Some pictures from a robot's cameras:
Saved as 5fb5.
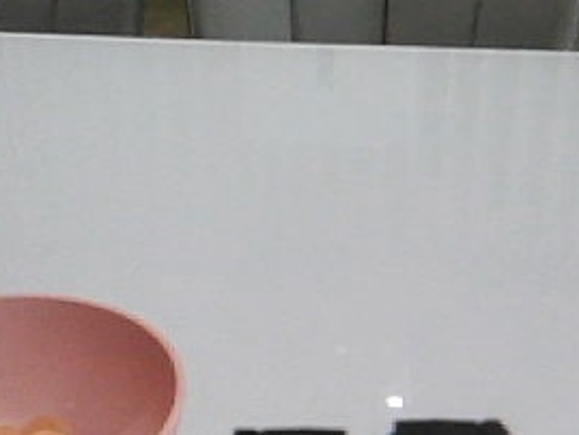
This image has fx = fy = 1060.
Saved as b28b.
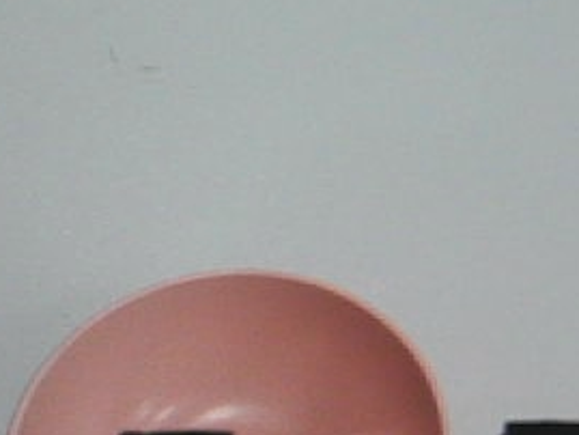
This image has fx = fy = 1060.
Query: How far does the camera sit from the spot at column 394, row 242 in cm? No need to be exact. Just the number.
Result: 45
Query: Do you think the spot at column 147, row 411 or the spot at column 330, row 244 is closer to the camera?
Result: spot at column 147, row 411
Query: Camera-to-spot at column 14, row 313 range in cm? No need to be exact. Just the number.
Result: 43
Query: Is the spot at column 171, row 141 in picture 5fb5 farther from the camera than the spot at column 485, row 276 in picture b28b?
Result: yes
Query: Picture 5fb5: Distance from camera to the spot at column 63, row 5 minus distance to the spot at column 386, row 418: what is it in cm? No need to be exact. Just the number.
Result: 93
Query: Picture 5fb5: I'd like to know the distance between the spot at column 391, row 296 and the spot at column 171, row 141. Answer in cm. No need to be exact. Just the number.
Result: 24
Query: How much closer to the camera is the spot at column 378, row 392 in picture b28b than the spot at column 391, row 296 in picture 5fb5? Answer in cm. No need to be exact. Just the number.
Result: 17
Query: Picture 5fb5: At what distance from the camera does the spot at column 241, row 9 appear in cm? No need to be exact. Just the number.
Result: 128
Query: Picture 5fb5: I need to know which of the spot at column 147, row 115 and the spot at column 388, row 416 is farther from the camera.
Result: spot at column 147, row 115
